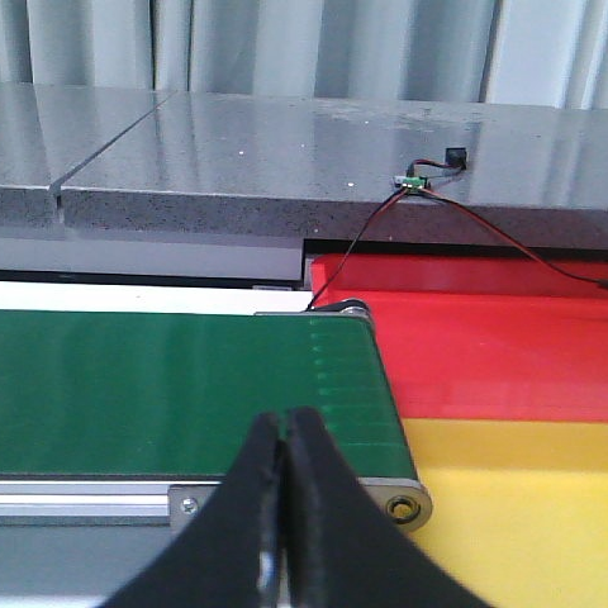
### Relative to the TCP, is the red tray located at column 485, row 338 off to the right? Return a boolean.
True

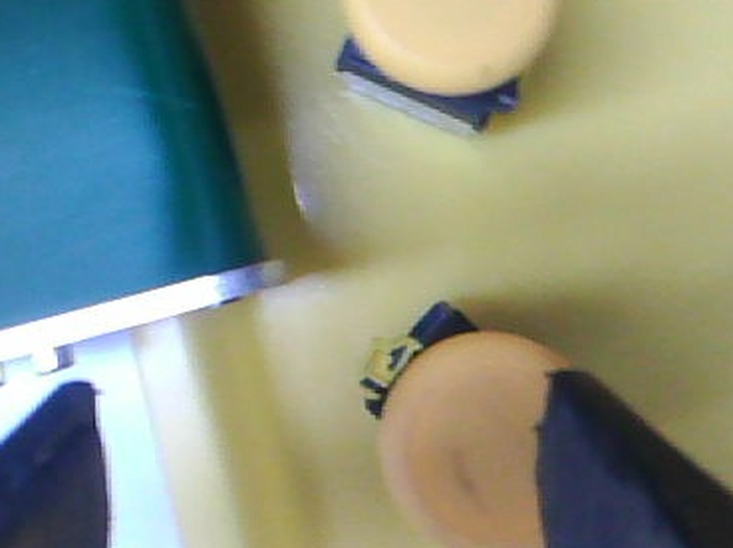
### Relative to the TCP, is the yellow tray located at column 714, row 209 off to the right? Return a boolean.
True

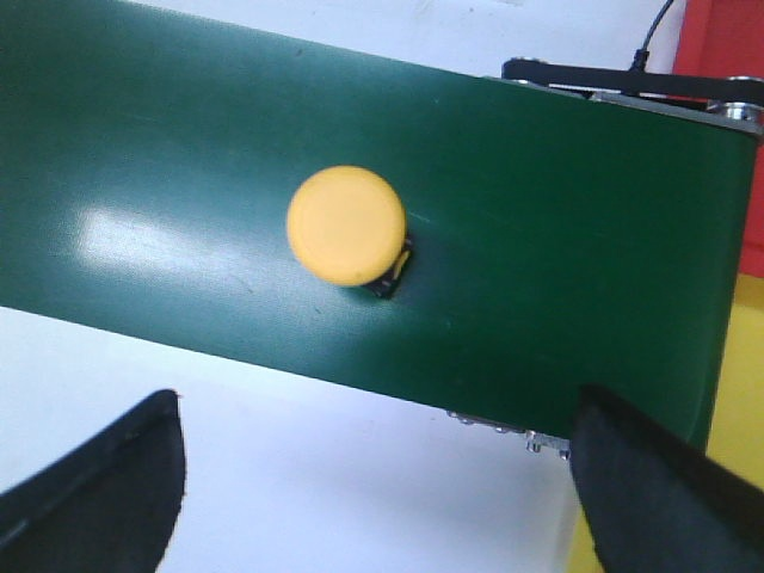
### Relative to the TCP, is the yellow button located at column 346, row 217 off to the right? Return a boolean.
False

